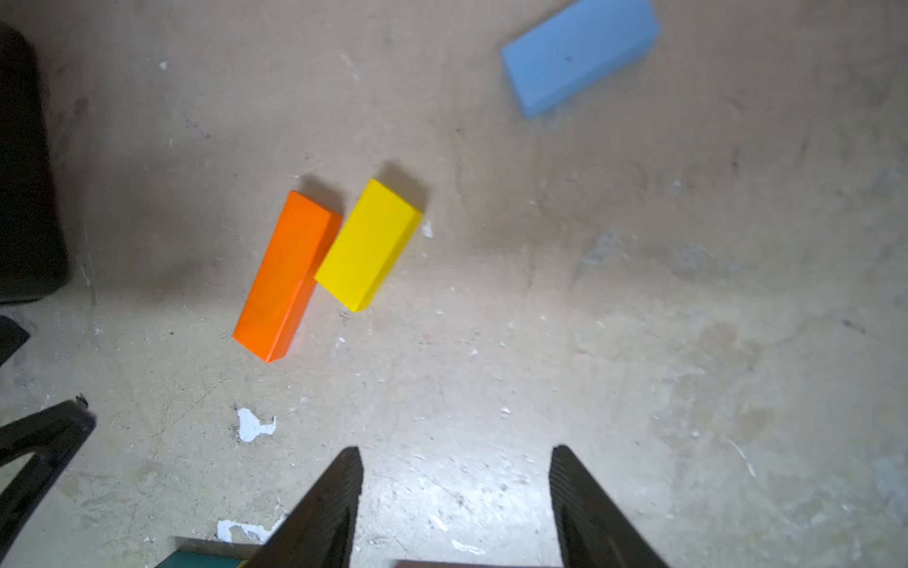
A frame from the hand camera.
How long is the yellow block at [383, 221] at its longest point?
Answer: Best guess, 6.0 cm.
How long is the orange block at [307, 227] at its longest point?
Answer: Best guess, 8.9 cm.
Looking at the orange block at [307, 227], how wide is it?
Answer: Just about 3.2 cm.
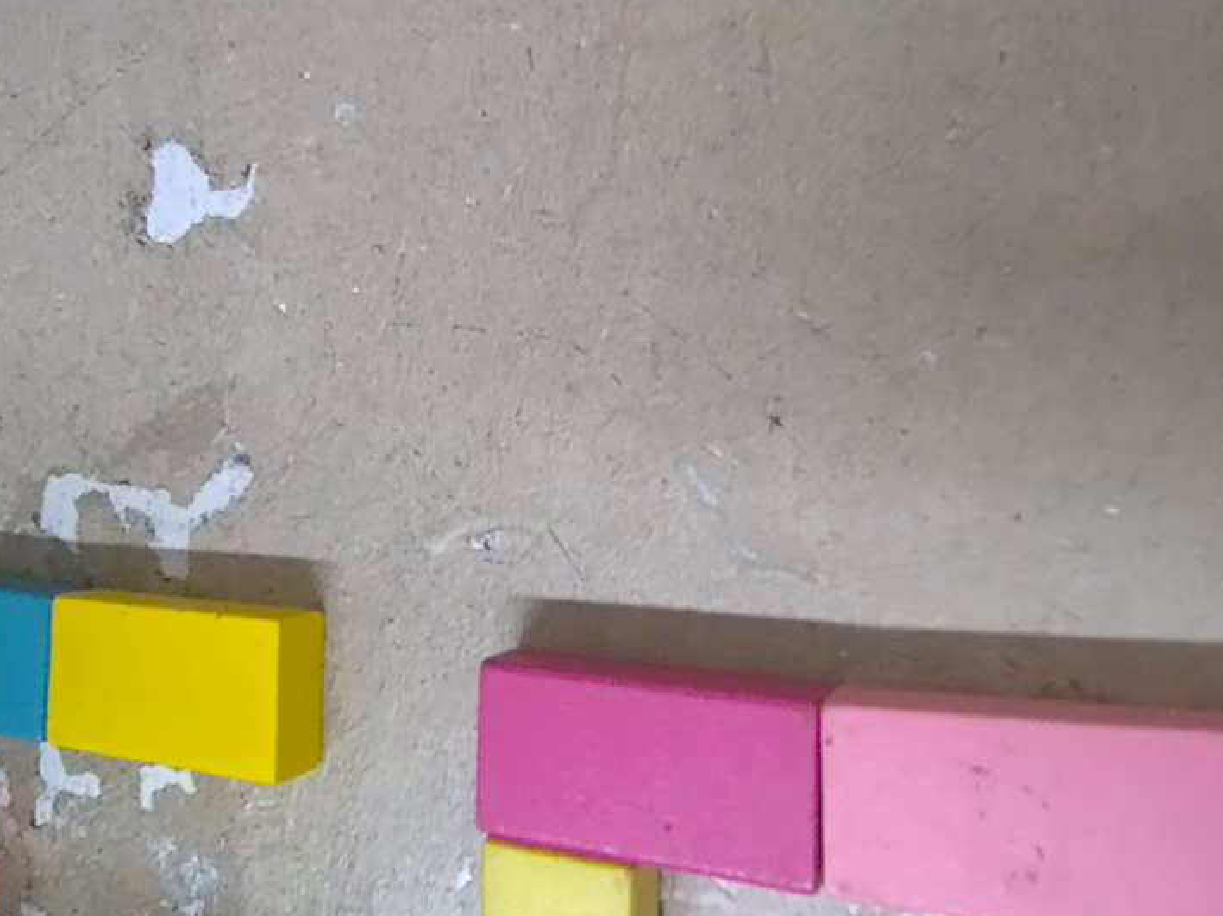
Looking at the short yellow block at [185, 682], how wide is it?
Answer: Just about 3.1 cm.
